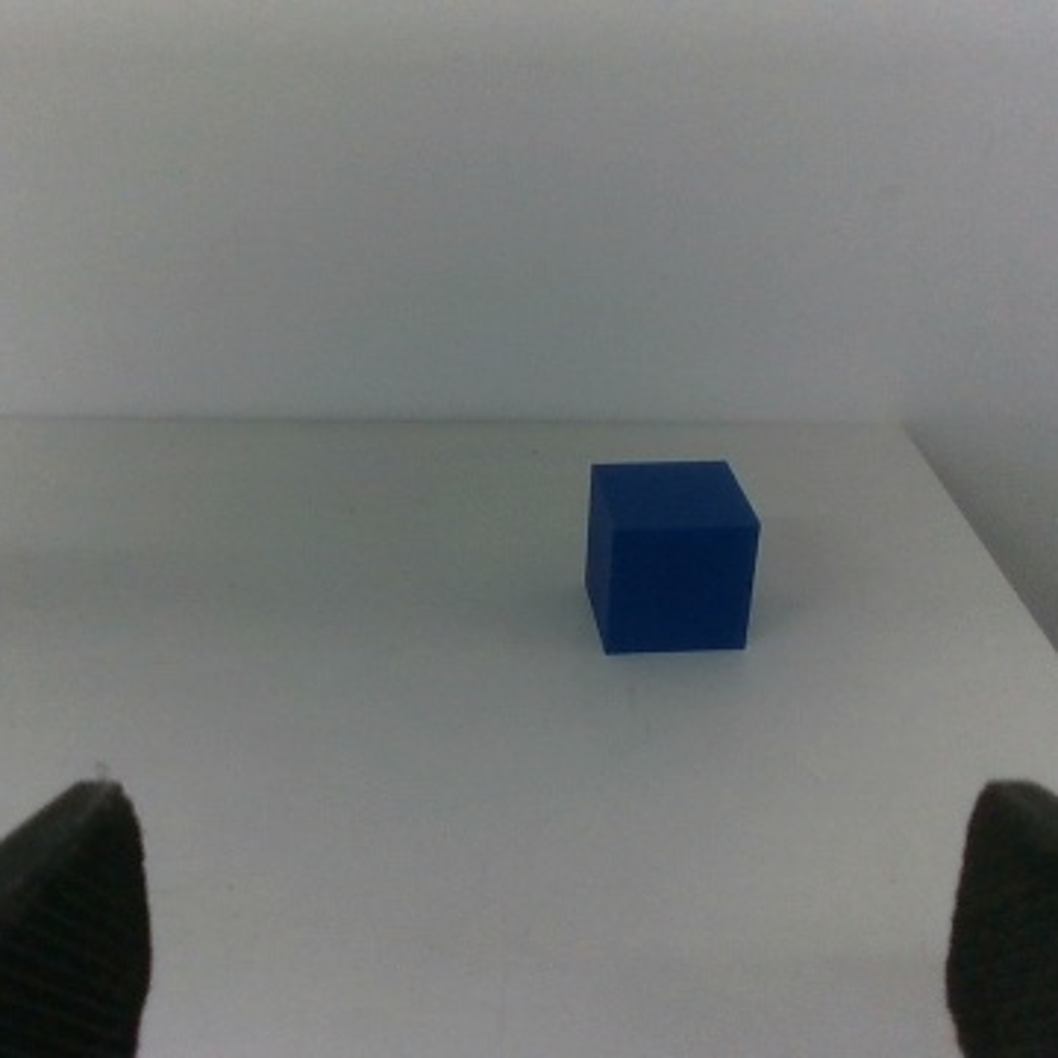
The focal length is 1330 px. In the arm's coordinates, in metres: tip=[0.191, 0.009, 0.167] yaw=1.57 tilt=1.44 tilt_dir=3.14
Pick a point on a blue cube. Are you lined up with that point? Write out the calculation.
Blue cube: at (674, 553)
Spot straight below the gripper: below the picture
Error right in the picture: about 0.062 m
Error up in the picture: about 0.306 m
Picture right, in the arm's axes = (cos(yaw), sin(yaw)) = (cos(1.57), sin(1.57)) = (0.001, 1.000)
Picture up, in the arm's axes = (-sin(yaw), cos(yaw)) = (-1.000, 0.001)
Move = error right * picture right + error up * picture up = 0.062 * (0.001, 1.000) + 0.306 * (-1.000, 0.001) = (-0.306, 0.062) m
Goal = tip + move = (0.191, 0.009) + (-0.306, 0.062) = (-0.115, 0.071) m
Distance to move = sqrt((-0.306)^2 + 0.062^2) = 0.312 m
Lined up (within 0.02 m)? 0.312 >= 0.02, so no
